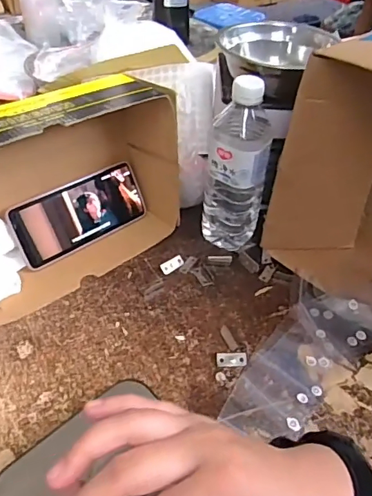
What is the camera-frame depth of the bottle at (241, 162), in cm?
53.3
